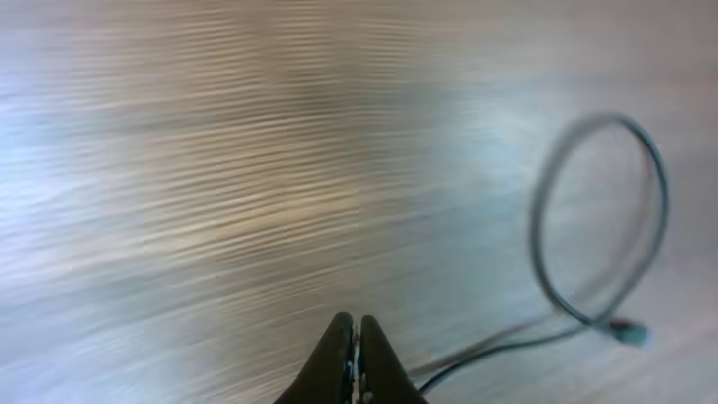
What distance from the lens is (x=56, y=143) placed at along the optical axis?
0.12 meters

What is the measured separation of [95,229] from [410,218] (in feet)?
0.42

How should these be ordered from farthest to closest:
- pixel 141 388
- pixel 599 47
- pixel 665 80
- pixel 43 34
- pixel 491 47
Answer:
1. pixel 665 80
2. pixel 599 47
3. pixel 491 47
4. pixel 141 388
5. pixel 43 34

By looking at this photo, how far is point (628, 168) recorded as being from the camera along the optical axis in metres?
0.23

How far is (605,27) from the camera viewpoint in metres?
0.21

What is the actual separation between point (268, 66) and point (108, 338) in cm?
11.9

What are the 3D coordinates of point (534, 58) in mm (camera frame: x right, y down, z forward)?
(92, -76, 190)

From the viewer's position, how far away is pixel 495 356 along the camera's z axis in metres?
0.21

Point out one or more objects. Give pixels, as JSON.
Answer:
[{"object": "cable", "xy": [481, 354]}]

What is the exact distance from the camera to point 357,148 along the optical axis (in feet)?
0.53

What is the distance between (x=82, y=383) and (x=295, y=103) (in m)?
0.13

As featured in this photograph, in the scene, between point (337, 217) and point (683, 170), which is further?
point (683, 170)

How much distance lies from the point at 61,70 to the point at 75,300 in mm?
79

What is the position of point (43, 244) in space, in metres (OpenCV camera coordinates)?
(-0.107, 0.014, 0.122)

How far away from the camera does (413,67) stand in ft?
0.54

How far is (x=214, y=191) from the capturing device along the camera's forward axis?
141mm

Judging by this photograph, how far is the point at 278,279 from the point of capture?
15.6cm

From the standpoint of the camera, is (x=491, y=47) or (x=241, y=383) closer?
(x=241, y=383)
